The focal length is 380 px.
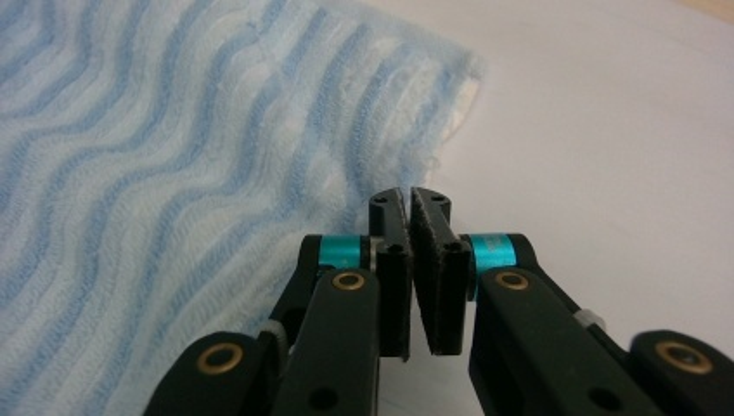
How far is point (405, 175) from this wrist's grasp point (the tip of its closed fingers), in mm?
20

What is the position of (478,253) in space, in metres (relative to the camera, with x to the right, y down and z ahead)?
(0.024, 0.009, 0.078)

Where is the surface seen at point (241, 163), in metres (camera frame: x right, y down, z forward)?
(-0.036, -0.013, 0.108)

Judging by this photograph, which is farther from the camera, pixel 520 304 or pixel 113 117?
pixel 113 117

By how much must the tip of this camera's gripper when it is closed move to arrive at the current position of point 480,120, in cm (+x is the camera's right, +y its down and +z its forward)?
(3.1, -3.9, 2.0)

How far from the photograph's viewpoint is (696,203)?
0.407 ft

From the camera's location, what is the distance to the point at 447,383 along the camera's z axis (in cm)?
9.7

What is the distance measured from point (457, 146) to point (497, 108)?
0.023 m

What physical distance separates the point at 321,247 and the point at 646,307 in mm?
98

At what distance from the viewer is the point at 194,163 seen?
0.108 metres

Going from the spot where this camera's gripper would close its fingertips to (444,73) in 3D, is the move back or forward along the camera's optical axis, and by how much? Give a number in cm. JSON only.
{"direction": "forward", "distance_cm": 2.6}

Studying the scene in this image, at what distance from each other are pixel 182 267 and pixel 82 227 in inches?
1.20

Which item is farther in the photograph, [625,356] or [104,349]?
[104,349]

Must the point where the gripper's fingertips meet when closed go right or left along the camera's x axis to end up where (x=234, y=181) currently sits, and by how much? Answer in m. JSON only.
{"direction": "left", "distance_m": 0.046}

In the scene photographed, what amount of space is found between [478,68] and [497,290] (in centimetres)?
10.3

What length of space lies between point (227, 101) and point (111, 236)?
0.050 meters

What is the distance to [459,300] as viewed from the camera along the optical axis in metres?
0.076

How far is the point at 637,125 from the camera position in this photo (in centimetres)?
13.5

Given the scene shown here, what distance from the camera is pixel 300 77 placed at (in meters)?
0.132

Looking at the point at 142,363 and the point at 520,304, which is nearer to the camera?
the point at 520,304

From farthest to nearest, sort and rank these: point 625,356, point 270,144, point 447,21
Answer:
point 447,21
point 270,144
point 625,356

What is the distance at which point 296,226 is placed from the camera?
3.99 inches

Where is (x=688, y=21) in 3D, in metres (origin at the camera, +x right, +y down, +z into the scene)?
(0.138, -0.080, 0.159)

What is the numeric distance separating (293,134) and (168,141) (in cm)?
3.7

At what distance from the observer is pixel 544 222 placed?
0.386ft

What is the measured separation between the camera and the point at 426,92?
0.132 m

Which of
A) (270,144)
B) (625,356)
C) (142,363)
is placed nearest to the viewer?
(625,356)
